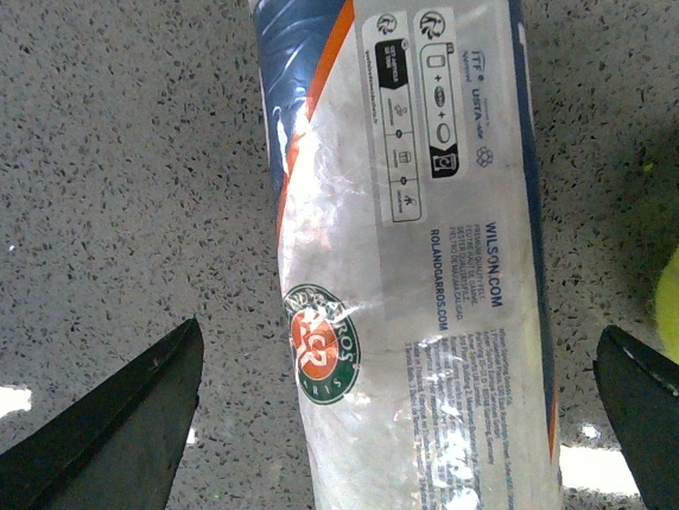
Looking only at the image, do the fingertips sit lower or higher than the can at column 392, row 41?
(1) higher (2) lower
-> 2
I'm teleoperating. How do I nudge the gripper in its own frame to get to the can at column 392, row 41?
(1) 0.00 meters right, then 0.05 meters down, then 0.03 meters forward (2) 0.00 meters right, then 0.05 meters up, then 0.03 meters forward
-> 2
